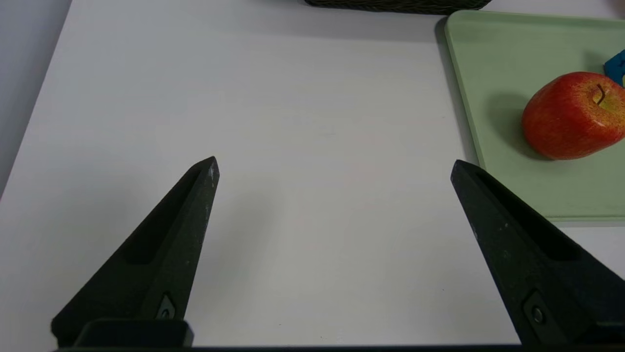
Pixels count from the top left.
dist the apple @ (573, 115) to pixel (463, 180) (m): 0.233
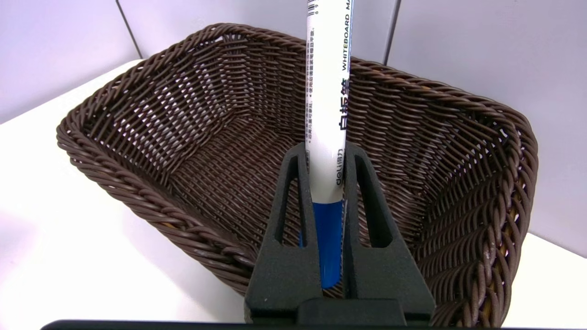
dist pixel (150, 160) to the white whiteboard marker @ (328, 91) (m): 0.228
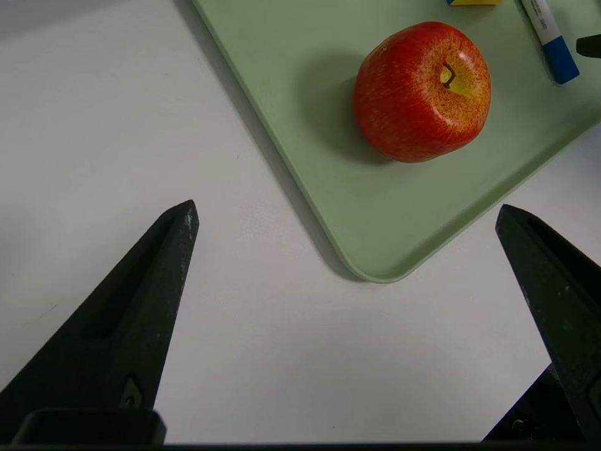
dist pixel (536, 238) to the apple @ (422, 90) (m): 0.131
